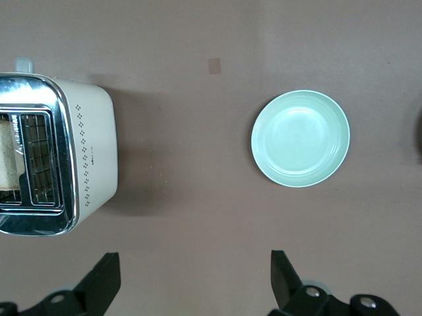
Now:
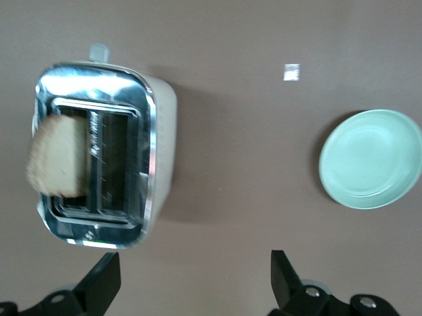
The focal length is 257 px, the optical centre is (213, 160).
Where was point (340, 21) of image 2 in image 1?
[251, 15]
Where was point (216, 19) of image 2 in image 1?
[140, 26]
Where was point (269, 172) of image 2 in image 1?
[209, 160]
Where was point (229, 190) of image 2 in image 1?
[175, 181]
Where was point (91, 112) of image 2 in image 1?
[12, 116]
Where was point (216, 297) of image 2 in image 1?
[179, 286]
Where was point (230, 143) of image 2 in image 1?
[168, 137]
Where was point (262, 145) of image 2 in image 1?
[198, 136]
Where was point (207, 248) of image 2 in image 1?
[163, 239]
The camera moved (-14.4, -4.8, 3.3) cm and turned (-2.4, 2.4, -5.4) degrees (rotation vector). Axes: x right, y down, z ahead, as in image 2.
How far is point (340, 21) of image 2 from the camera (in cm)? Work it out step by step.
In image 1: (251, 15)
Lens distortion: small
Without the rotation = (251, 15) rotated by (2.4, -2.4, 5.4) degrees = (255, 5)
Disparity in x = 255 - 340 = -85 px
Pixels from centre = 255 - 213 = 42 px
Depth = (focal length * move right - pixels from centre * move ahead) / disparity = (257 * (-14.4) - 42 * 3.3) / (-85) = (-3700.8 - 138.6) / (-85) = -3839.4 / (-85) = 45.2 cm
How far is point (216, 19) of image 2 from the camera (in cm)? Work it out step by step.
In image 1: (140, 26)
Lens distortion: small
Without the rotation = (140, 26) rotated by (2.4, -2.4, 5.4) degrees = (140, 3)
Disparity in x = 140 - 216 = -76 px
Pixels from centre = 140 - 213 = -73 px
Depth = (focal length * move right - pixels from centre * move ahead) / disparity = (257 * (-14.4) - (-73) * 3.3) / (-76) = (-3700.8 - (-240.9)) / (-76) = -3459.9 / (-76) = 45.5 cm
